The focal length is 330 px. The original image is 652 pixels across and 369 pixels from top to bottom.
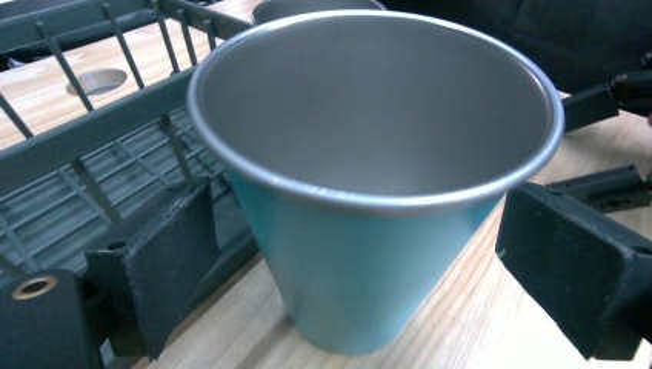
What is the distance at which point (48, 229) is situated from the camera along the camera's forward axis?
6.60 inches

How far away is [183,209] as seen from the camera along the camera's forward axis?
0.075 metres

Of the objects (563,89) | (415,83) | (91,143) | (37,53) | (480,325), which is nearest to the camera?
(91,143)

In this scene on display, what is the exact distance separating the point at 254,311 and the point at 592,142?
0.849ft

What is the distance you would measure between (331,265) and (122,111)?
7.0 centimetres

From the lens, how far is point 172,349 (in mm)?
142

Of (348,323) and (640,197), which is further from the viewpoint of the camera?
(640,197)

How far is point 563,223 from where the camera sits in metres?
0.070

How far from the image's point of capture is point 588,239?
0.065m

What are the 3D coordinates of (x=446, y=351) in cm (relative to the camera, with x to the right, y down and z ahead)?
(5.1, 7.1, 14.2)

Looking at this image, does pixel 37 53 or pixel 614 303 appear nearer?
pixel 614 303

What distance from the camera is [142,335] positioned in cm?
6.4

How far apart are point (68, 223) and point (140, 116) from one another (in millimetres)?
117

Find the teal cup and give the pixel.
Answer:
[369, 191]

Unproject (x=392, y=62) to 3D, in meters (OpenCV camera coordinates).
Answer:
(0.022, -0.040, 0.108)

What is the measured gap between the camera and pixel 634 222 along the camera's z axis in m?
0.190

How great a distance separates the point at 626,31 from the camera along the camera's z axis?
0.803 m

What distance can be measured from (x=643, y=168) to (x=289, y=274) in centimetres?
25.9
